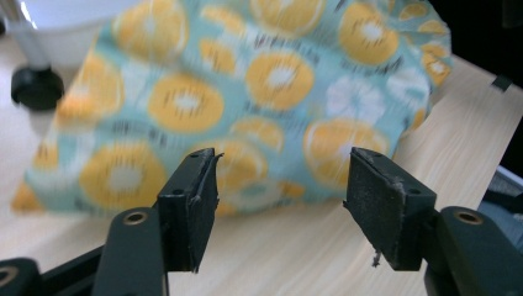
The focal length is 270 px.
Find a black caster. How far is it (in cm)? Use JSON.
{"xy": [37, 84], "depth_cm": 22.4}
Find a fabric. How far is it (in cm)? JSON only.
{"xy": [281, 82], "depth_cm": 19.0}
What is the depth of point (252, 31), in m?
0.20
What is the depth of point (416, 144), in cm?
29.7
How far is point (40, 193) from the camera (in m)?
0.15
